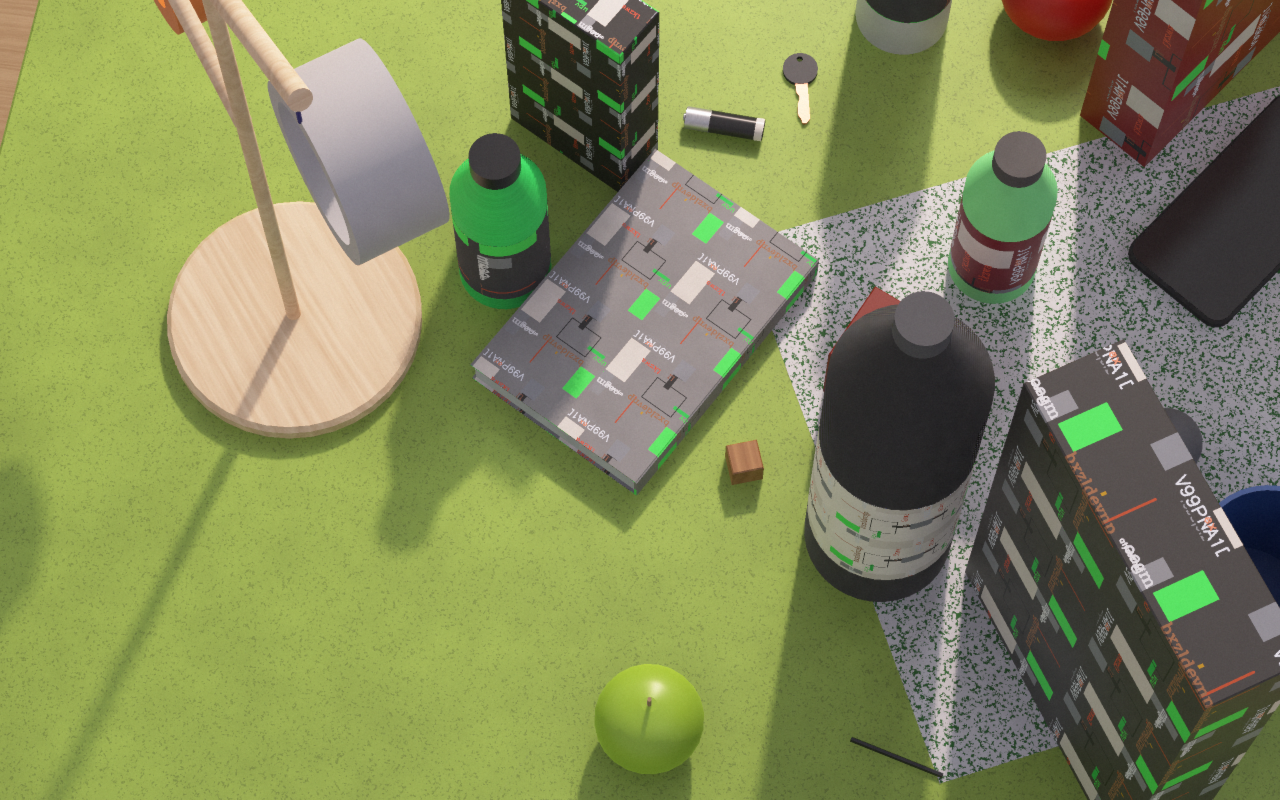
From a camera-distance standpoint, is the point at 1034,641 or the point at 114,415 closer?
the point at 1034,641

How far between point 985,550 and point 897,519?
9.4 centimetres

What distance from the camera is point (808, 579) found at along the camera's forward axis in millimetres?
1742

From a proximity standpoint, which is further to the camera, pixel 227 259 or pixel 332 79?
pixel 227 259

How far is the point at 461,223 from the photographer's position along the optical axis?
1719 mm

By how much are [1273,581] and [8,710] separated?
29.40 inches

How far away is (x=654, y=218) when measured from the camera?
181.0cm

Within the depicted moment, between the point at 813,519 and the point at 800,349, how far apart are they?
0.14m

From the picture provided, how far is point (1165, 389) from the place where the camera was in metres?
1.79

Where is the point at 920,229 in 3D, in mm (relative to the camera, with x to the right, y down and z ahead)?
(175, -106, 1830)

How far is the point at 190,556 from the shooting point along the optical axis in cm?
174.7

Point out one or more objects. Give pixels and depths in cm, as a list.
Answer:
- box (586, 79): 173.3 cm
- bottle (1003, 220): 171.2 cm

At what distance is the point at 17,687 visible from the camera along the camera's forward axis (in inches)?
67.56

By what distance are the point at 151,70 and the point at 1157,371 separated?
66.2cm

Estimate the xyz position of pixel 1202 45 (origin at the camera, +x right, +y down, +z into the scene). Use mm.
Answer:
(333, -210, 1736)

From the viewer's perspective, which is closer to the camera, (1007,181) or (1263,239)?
(1007,181)

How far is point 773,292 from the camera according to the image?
1.79 metres

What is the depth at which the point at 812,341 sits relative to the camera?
1.80 metres
